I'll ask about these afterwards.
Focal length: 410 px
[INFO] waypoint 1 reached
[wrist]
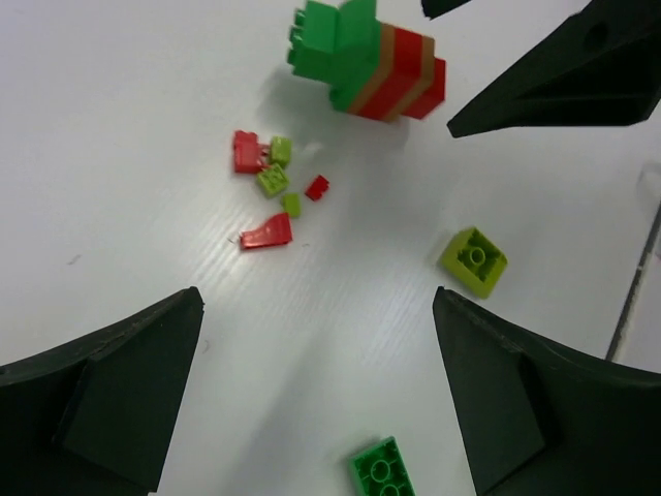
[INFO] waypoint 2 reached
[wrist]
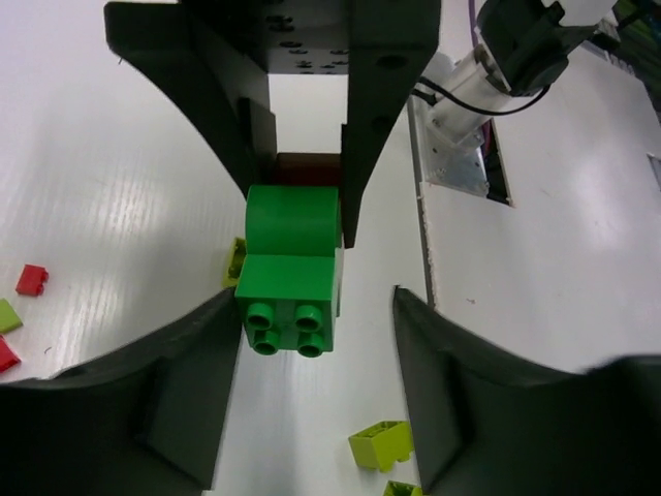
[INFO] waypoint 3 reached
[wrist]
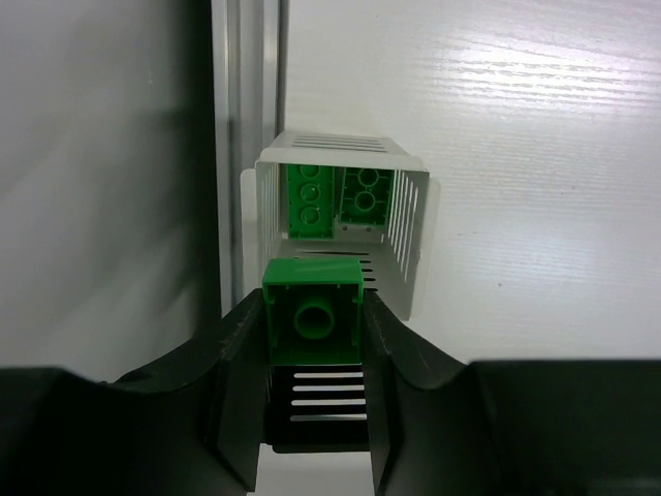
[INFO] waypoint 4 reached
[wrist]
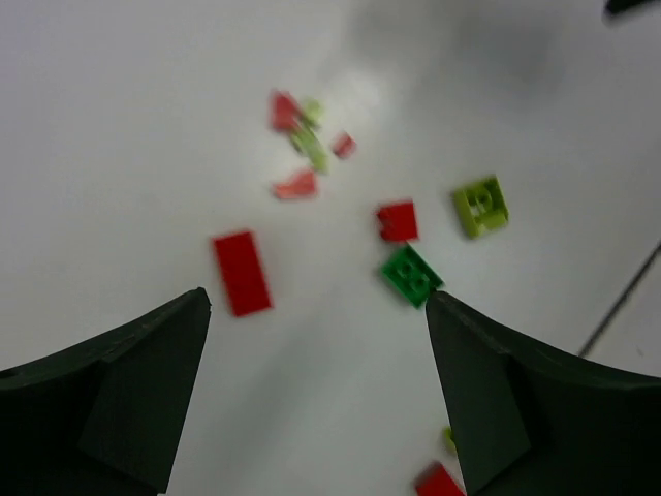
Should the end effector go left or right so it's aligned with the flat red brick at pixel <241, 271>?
left

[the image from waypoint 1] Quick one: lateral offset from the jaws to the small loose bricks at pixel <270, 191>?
left 3.5 centimeters

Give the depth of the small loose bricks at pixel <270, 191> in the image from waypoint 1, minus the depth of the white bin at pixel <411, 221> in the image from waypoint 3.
6.5 centimeters

